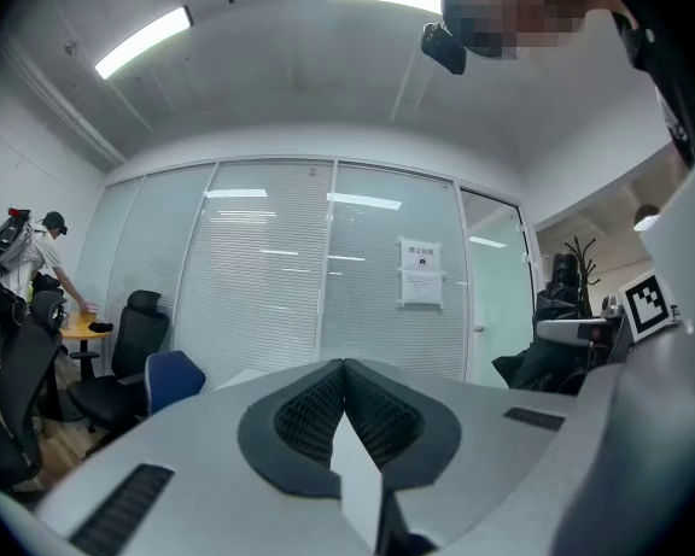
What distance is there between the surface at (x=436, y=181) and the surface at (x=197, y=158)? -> approx. 2.028 metres
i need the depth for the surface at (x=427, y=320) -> approx. 1.091 metres
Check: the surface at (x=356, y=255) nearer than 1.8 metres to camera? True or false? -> true
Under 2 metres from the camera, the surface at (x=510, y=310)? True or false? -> true
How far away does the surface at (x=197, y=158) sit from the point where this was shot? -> approx. 1.114 metres
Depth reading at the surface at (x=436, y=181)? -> approx. 1.244 metres
